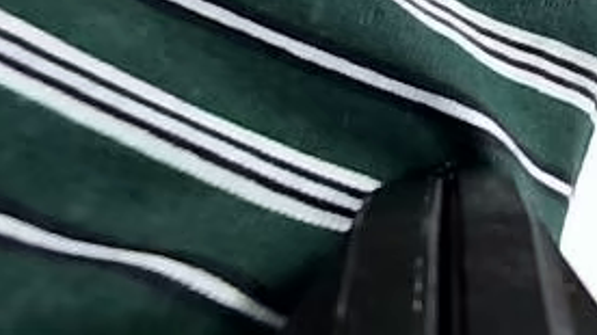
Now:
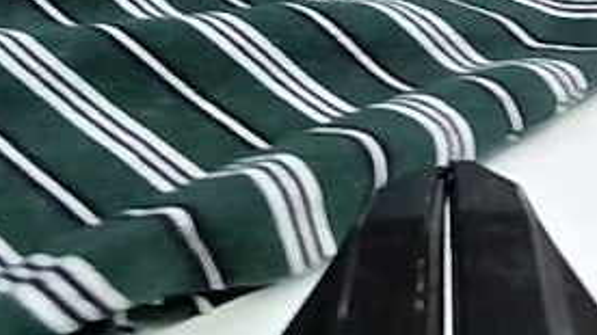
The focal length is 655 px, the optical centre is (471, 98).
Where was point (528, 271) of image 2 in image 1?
on the gripper
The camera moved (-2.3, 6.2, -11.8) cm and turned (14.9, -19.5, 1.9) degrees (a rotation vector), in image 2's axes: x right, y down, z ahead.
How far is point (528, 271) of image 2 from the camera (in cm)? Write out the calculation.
Match in image 1: it moves with the camera, so can't triangulate
Estimated depth ≈ 7.0 cm
